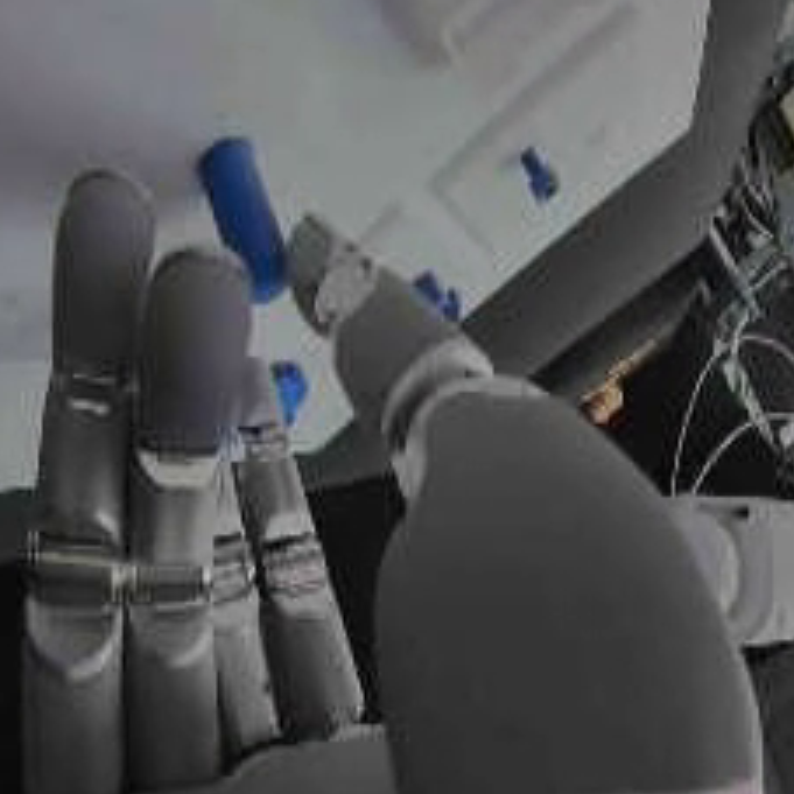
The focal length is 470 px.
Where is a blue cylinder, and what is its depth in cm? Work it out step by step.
Pixel: (232, 180)
Endpoints: (220, 141), (272, 297)
Size in the image = sqrt((272 - 220)^2 + (297 - 141)^2) = 164 px
Physical size: about 4.3 cm
Distance from the camera = focal length * physical size / size in the image = 470 * 4.3 / 164 = 12.3 cm
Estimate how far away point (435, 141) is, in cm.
17.2
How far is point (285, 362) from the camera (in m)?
0.264
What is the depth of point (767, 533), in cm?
31.2
